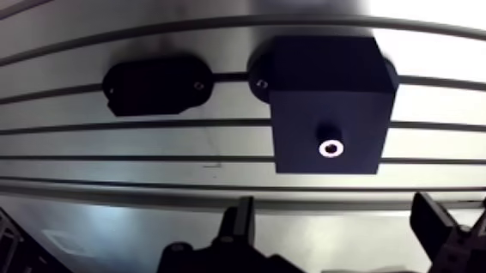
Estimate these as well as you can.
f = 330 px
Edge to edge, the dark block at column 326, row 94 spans 7.4 cm.
